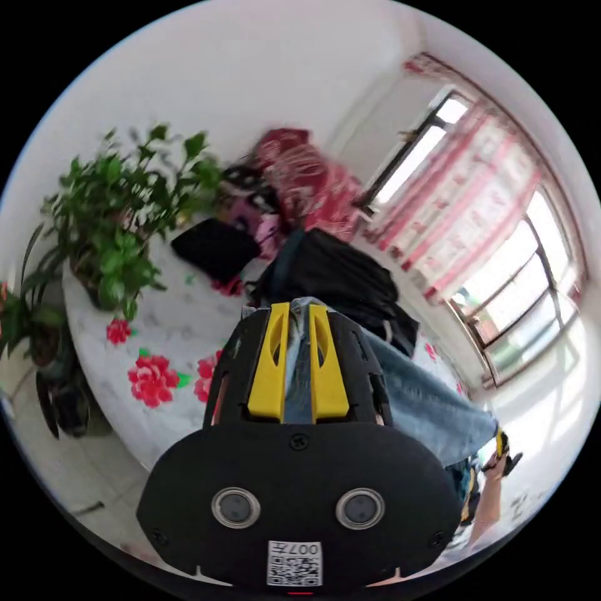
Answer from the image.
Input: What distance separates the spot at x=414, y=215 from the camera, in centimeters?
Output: 184
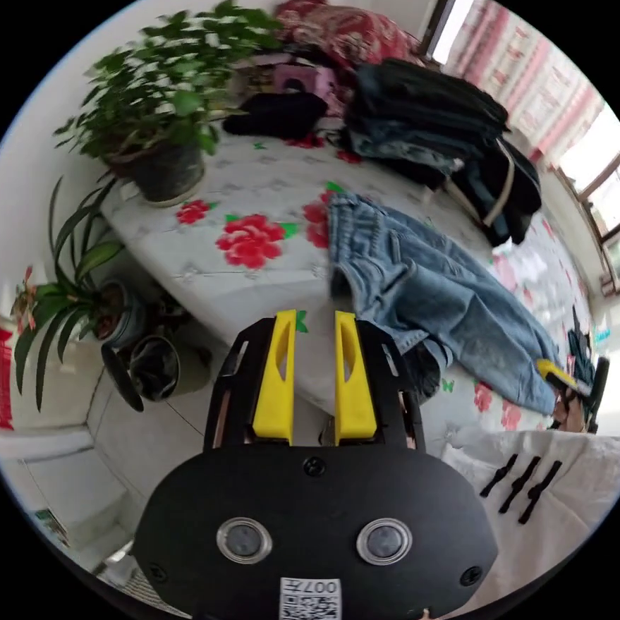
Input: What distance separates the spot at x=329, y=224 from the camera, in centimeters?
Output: 49
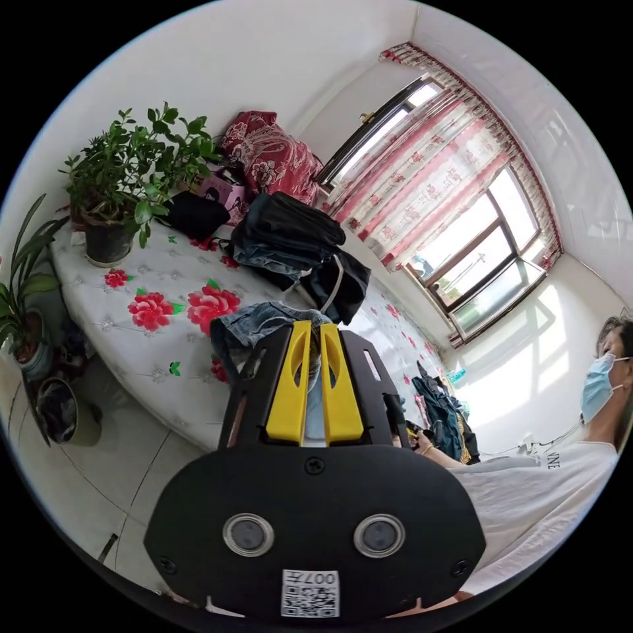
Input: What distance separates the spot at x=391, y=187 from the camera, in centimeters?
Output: 208
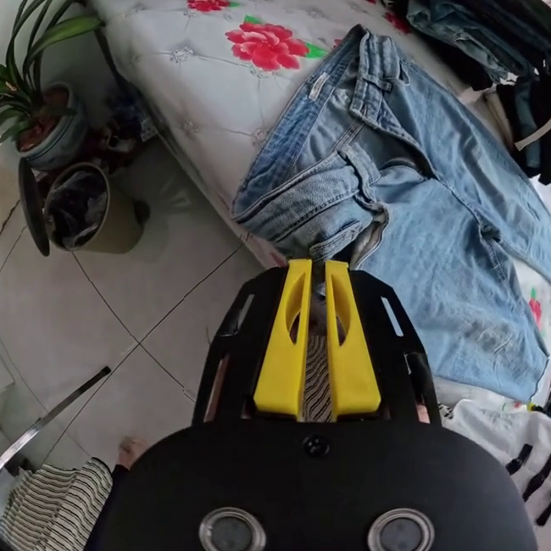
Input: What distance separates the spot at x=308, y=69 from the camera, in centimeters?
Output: 38
